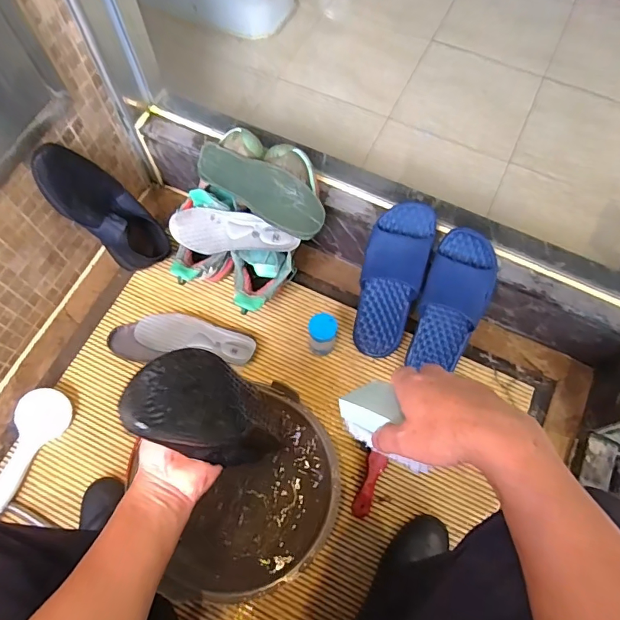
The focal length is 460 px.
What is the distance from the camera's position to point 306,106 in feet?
3.725

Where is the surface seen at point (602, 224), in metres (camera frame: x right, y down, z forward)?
(0.636, -0.182, 1.008)

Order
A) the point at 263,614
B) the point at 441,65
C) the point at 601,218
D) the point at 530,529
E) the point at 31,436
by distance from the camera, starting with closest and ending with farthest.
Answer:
the point at 530,529
the point at 263,614
the point at 31,436
the point at 601,218
the point at 441,65

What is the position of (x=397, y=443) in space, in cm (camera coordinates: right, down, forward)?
(7.2, 11.0, 36.9)

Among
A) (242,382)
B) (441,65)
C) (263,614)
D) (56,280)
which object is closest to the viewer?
(242,382)

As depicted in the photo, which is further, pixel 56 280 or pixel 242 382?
pixel 56 280

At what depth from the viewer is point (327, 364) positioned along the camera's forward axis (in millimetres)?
852

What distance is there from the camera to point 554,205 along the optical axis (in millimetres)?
1045

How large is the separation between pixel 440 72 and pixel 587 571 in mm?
1249

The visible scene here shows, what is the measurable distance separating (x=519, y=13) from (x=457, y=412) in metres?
1.446

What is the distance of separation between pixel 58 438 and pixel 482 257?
797mm

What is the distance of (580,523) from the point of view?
27.4 centimetres

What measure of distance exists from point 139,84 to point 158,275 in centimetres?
35.3

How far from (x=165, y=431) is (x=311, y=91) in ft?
3.358

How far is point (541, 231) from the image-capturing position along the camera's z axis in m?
1.021

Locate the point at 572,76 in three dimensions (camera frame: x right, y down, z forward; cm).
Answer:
(68.3, -60.2, 123.7)

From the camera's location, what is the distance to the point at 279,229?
785mm

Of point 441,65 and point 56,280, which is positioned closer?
point 56,280

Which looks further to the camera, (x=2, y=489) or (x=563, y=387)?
(x=563, y=387)

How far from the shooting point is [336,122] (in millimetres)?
1119

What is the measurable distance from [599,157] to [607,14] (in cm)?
55.3

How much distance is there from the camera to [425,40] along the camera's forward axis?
1.282 metres

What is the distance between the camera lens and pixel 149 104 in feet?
3.028
